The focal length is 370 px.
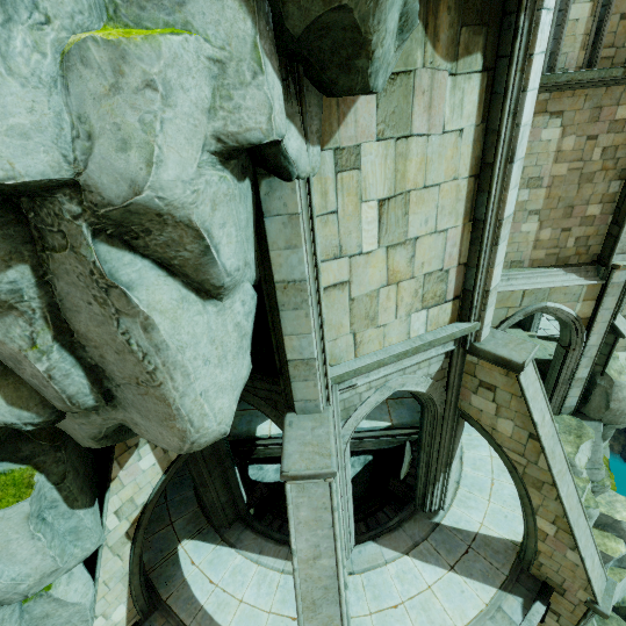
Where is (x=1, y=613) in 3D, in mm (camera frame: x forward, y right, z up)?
(6959, -5733, -5536)

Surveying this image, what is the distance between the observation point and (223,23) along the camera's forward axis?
296 centimetres

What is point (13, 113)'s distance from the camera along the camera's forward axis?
252 centimetres

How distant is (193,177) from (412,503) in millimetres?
11938

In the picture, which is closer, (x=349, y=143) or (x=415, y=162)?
(x=349, y=143)

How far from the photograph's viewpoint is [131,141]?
289cm

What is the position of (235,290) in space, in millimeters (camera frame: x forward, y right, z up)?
(4755, -994, 286)

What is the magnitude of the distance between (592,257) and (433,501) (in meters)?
8.92

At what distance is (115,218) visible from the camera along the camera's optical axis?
128 inches

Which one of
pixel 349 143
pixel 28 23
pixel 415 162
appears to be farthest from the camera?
pixel 415 162

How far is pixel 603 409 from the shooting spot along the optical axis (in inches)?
542

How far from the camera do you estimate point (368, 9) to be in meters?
3.33

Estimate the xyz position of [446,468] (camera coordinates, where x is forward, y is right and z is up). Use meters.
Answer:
(10.47, 3.75, -4.36)

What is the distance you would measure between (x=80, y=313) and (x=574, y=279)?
42.0ft

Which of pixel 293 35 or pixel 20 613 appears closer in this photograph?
pixel 293 35

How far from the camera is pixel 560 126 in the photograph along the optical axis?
9.41 metres

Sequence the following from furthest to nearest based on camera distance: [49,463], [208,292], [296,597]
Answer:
[49,463] → [296,597] → [208,292]

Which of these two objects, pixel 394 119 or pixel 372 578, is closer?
pixel 394 119

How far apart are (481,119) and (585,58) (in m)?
5.55

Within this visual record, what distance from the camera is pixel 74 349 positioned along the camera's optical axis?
4.43m

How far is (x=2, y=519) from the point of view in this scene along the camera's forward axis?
593cm

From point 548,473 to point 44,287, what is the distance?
9.78 m

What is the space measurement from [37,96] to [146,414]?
367 cm
